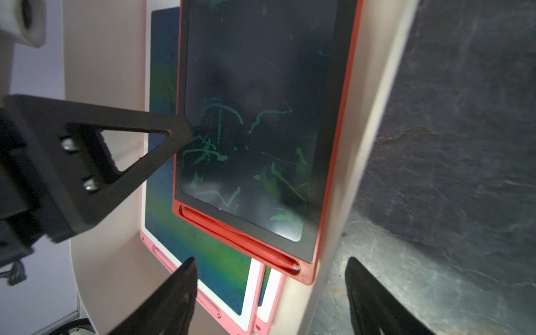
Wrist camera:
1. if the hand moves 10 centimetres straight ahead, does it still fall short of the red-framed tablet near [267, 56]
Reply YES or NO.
NO
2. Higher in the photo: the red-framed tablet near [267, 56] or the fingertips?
the red-framed tablet near [267, 56]
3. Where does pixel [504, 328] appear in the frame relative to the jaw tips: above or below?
below
